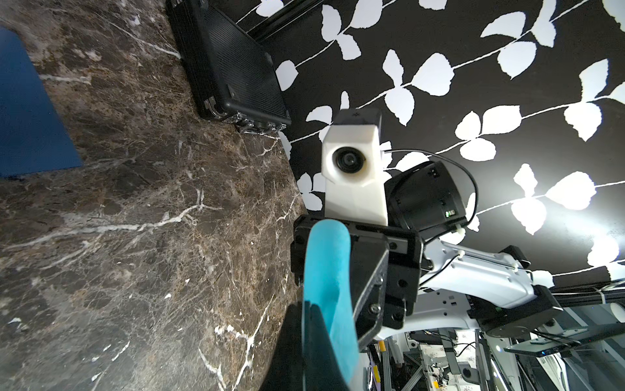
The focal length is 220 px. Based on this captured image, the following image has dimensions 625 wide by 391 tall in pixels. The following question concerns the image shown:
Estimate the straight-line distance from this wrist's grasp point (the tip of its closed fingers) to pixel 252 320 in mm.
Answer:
326

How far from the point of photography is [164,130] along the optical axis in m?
0.32

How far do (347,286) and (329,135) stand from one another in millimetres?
77

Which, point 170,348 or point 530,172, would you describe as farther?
point 530,172

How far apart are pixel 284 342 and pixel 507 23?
2.669 feet

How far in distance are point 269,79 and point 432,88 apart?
45.5cm

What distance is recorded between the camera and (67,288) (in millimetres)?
185

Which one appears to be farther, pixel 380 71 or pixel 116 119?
pixel 380 71

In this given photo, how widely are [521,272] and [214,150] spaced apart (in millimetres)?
500

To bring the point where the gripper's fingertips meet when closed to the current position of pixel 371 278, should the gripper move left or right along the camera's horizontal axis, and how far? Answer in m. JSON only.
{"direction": "right", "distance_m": 0.032}

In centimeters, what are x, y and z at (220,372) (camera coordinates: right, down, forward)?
(-11.5, 22.7, 29.0)

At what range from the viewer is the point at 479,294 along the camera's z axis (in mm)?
287

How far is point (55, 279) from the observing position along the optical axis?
7.10 inches

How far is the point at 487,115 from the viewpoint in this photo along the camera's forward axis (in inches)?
23.44

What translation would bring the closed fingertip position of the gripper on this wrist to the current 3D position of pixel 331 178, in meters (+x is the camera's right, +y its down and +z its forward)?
(0.015, -0.057, 0.042)

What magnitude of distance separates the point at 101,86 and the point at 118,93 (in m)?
0.02

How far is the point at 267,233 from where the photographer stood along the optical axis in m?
0.48

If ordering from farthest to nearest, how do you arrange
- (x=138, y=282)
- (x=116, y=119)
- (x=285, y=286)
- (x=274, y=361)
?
(x=285, y=286)
(x=116, y=119)
(x=138, y=282)
(x=274, y=361)

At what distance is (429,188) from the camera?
19.1cm

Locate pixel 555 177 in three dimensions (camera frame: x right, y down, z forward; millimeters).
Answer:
(665, -32, 582)

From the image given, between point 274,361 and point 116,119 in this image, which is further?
point 116,119

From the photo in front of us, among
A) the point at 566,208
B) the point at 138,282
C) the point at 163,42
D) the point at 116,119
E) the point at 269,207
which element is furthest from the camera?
the point at 566,208

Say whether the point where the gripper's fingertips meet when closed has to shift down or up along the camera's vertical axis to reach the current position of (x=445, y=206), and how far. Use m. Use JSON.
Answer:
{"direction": "up", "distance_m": 0.037}

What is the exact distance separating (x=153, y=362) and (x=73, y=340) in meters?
0.07

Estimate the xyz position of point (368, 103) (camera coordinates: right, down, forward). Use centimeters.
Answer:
(18.9, -25.0, 67.6)

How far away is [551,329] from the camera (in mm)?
285

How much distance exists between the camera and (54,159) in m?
0.20
